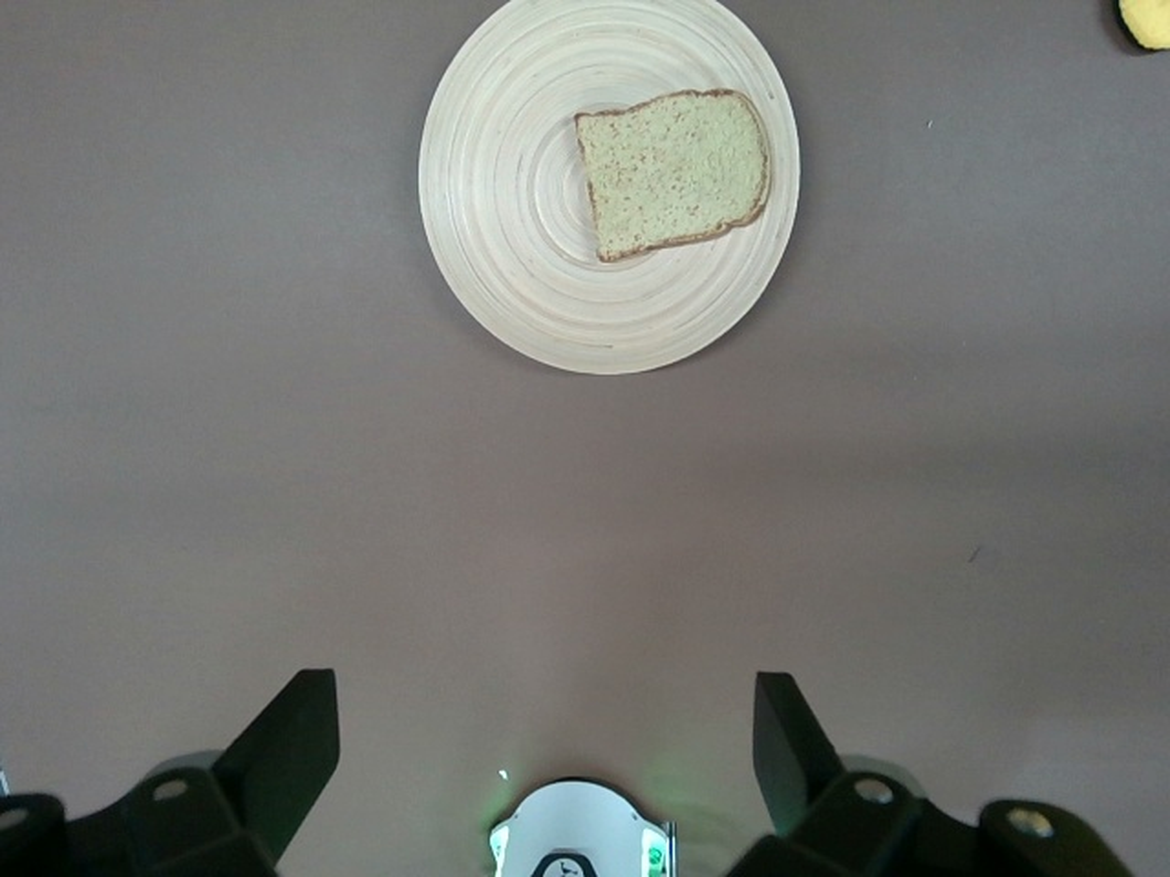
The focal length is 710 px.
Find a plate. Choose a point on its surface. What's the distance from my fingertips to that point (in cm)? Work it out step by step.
Where the fingertips would meet: at (546, 714), depth: about 16.4 cm
Plate: at (501, 172), depth: about 58.1 cm
Forward = object depth - fingertip depth = 58.1 - 16.4 = 41.7 cm
Right of the fingertips: about -6.3 cm
Down from the fingertips: about -28.8 cm
Straight-line distance = sqrt(forward^2 + right^2 + down^2) = sqrt(41.7^2 + (-6.3)^2 + (-28.8)^2) = 51.1 cm
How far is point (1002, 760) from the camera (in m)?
0.704
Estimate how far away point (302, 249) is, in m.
0.623
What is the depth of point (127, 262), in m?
0.636
